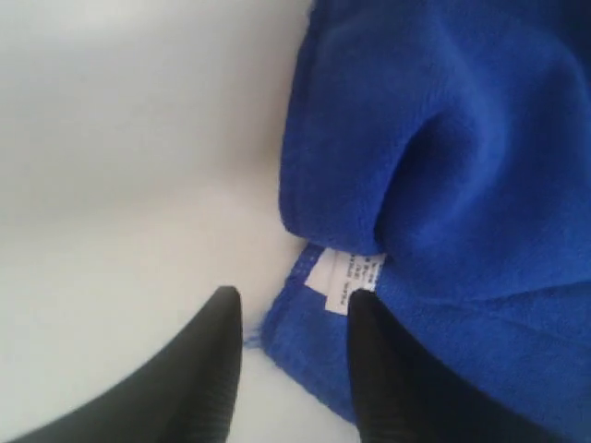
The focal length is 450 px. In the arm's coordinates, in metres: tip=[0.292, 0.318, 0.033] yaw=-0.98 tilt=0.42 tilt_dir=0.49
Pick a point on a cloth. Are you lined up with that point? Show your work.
Cloth: at (438, 138)
Spot straight below the gripper: (287, 308)
Offset right in the picture ≈ 0.045 m
Offset up in the picture ≈ 0.054 m
Picture right, in the arm's axes = (cos(yaw), sin(yaw)) = (cos(-0.98), sin(-0.98)) = (0.557, -0.830)
Picture up, in the arm's axes = (-sin(yaw), cos(yaw)) = (0.830, 0.557)
Move = offset right · picture right + offset up · picture up = 0.045 · (0.557, -0.830) + 0.054 · (0.830, 0.557) = (0.070, -0.007) m
Target = tip + move = (0.292, 0.318) + (0.070, -0.007) = (0.362, 0.311) m
Length of the move = √(0.070² + (-0.007)²) = 0.070 m
Lined up (within 0.02 m)? 0.070 ≥ 0.02, so no
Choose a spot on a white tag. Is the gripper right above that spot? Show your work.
White tag: at (339, 272)
Spot straight below the gripper: (287, 308)
Offset right in the picture ≈ 0.016 m
Offset up in the picture ≈ 0.012 m
Picture right, in the arm's axes = (cos(yaw), sin(yaw)) = (cos(-0.98), sin(-0.98)) = (0.557, -0.830)
Picture up, in the arm's axes = (-sin(yaw), cos(yaw)) = (0.830, 0.557)
Move = offset right · picture right + offset up · picture up = 0.016 · (0.557, -0.830) + 0.012 · (0.830, 0.557) = (0.019, -0.007) m
Target = tip + move = (0.292, 0.318) + (0.019, -0.007) = (0.311, 0.311) m
Length of the move = √(0.019² + (-0.007)²) = 0.02025 m
Lined up (within 0.02 m)? 0.02025 ≥ 0.02, so no
